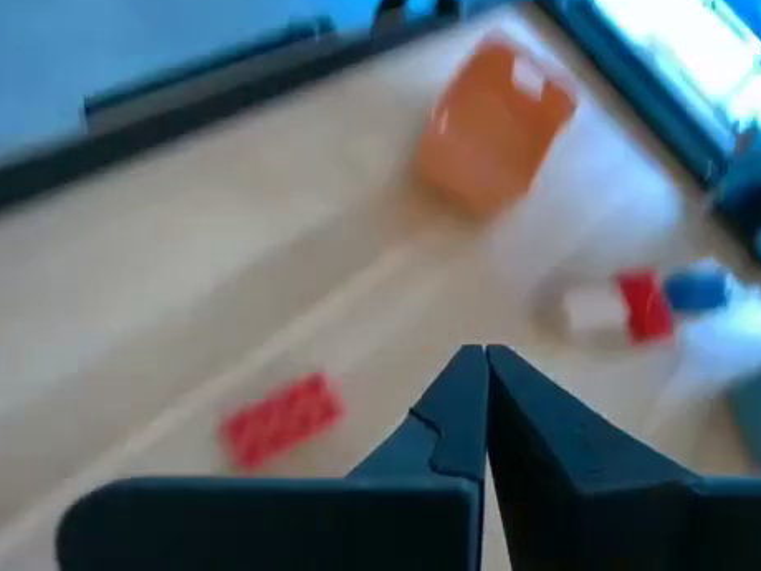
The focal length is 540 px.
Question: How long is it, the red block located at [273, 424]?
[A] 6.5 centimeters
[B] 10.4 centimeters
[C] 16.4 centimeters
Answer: [A]

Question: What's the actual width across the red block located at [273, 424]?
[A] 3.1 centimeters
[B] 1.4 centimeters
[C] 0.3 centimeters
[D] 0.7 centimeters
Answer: [A]

